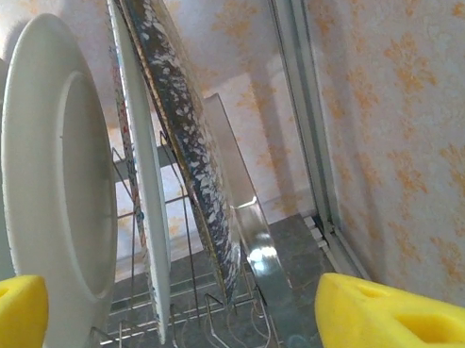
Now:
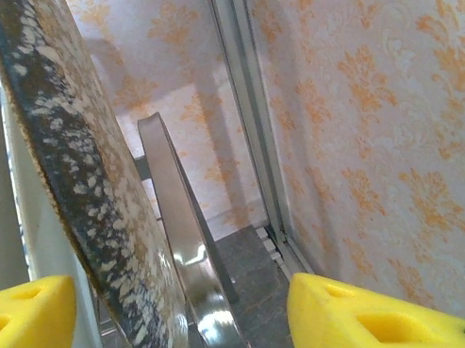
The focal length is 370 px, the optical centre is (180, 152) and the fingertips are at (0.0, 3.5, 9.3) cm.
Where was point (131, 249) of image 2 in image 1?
[208, 159]
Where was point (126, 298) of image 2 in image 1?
[204, 189]
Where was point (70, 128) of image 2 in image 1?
[173, 75]
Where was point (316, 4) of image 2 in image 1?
out of view
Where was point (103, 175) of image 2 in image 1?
[192, 108]
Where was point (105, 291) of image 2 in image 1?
[192, 180]
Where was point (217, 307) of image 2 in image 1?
[264, 244]
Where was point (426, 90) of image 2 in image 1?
[461, 68]
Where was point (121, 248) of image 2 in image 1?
[202, 156]
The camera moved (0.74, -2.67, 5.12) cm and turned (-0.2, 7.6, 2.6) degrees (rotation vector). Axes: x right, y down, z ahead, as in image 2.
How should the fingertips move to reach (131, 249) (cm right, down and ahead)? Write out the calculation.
Match in image 1: (208, 159)
Lens distortion: small
Corrected for the turn = (208, 159) rotated by (0.2, -7.6, -2.6) degrees = (159, 158)
Disparity in y = 158 - 249 = -91 px
Pixels from centre = 158 - 152 = 6 px
Depth = (focal length * move down - pixels from centre * move ahead) / disparity = (370 * (-2.67) - 6 * 5.12) / (-91) = (-987.9 - 30.72) / (-91) = -1018.62 / (-91) = 11.2 cm
Right of the camera = (x - centre x) * depth / focal length = (131 - 180) * 11.2 / 370 = -1.5 cm
Down from the camera = (y - centre y) * depth / focal length = (249 - 152) * 11.2 / 370 = 2.9 cm
From the fingertips = (right, down, depth) - fingertips = (-1.5, 2.9, 11.2) - (0.0, 3.5, 9.3) = (-1.5, -0.6, 1.9) cm
Between the fingers? no
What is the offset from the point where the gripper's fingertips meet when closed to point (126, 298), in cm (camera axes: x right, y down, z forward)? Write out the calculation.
Match in image 1: (204, 189)
Lens distortion: small
Corrected for the turn = (204, 189) rotated by (0.2, -7.6, -2.6) degrees = (156, 188)
Disparity in y = 188 - 298 = -110 px
Pixels from centre = 188 - 152 = 36 px
Depth = (focal length * move down - pixels from centre * move ahead) / disparity = (370 * (-2.67) - 36 * 5.12) / (-110) = (-987.9 - 184.32) / (-110) = -1172.22 / (-110) = 10.7 cm
Right of the camera = (x - centre x) * depth / focal length = (126 - 180) * 10.7 / 370 = -1.6 cm
Down from the camera = (y - centre y) * depth / focal length = (298 - 152) * 10.7 / 370 = 4.2 cm
From the fingertips = (right, down, depth) - fingertips = (-1.6, 4.2, 10.7) - (0.0, 3.5, 9.3) = (-1.6, 0.7, 1.4) cm
Between the fingers? maybe
